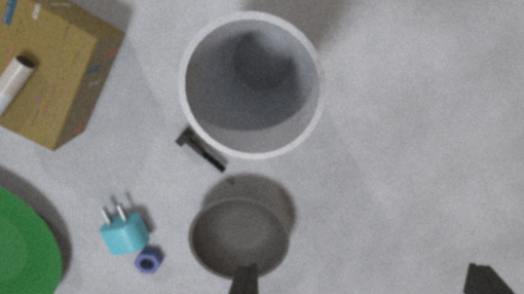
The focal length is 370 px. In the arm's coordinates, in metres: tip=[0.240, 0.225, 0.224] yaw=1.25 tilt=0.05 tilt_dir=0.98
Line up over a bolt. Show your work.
Bolt: at (199, 149)
Going straight down, the gripper lands at: (310, 107)
Offset right in the image ≈ -0.082 m
Offset up in the image ≈ -0.027 m
Image right, in the arm's axes = (cos(yaw), sin(yaw)) = (cos(1.25), sin(1.25)) = (0.315, 0.949)
Image up, in the arm's axes = (-sin(yaw), cos(yaw)) = (-0.949, 0.315)
Move = offset right × image right + offset up × image up = -0.082 × (0.315, 0.949) + (-0.027) × (-0.949, 0.315) = (0.000, -0.086) m
Goal = tip + move = (0.240, 0.225) + (0.000, -0.086) = (0.240, 0.139) m
Length of the move = √(0.000² + (-0.086)²) = 0.086 m
Lined up before moving (within 0.02 m)? 0.086 ≥ 0.02, so no
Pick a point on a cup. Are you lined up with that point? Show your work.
Cup: at (251, 85)
Going straight down, the gripper lands at: (310, 107)
Offset right in the image ≈ -0.042 m
Offset up in the image ≈ 0.018 m
Image right, in the arm's axes = (cos(yaw), sin(yaw)) = (cos(1.25), sin(1.25)) = (0.315, 0.949)
Image up, in the arm's axes = (-sin(yaw), cos(yaw)) = (-0.949, 0.315)
Move = offset right × image right + offset up × image up = -0.042 × (0.315, 0.949) + 0.018 × (-0.949, 0.315) = (-0.030, -0.034) m
Goal = tip + move = (0.240, 0.225) + (-0.030, -0.034) = (0.210, 0.191) m
Length of the move = √((-0.030)² + (-0.034)²) = 0.045 m
Lined up (within 0.02 m)? 0.045 ≥ 0.02, so no
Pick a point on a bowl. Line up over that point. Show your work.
Bowl: at (239, 237)
Going straight down, the gripper lands at: (310, 107)
Offset right in the image ≈ -0.060 m
Offset up in the image ≈ -0.109 m
Image right, in the arm's axes = (cos(yaw), sin(yaw)) = (cos(1.25), sin(1.25)) = (0.315, 0.949)
Image up, in the arm's axes = (-sin(yaw), cos(yaw)) = (-0.949, 0.315)
Move = offset right × image right + offset up × image up = -0.060 × (0.315, 0.949) + (-0.109) × (-0.949, 0.315) = (0.085, -0.091) m
Goal = tip + move = (0.240, 0.225) + (0.085, -0.091) = (0.325, 0.134) m
Length of the move = √(0.085² + (-0.091)²) = 0.125 m
Lined up before moving (within 0.02 m)? 0.125 ≥ 0.02, so no
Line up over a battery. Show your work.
Battery: at (8, 86)
Going straight down, the gripper lands at: (310, 107)
Offset right in the image ≈ -0.173 m
Offset up in the image ≈ 0.028 m
Image right, in the arm's axes = (cos(yaw), sin(yaw)) = (cos(1.25), sin(1.25)) = (0.315, 0.949)
Image up, in the arm's axes = (-sin(yaw), cos(yaw)) = (-0.949, 0.315)
Move = offset right × image right + offset up × image up = -0.173 × (0.315, 0.949) + 0.028 × (-0.949, 0.315) = (-0.081, -0.155) m
Goal = tip + move = (0.240, 0.225) + (-0.081, -0.155) = (0.159, 0.070) m
Length of the move = √((-0.081)² + (-0.155)²) = 0.175 m
Lined up before moving (within 0.02 m)? 0.175 ≥ 0.02, so no
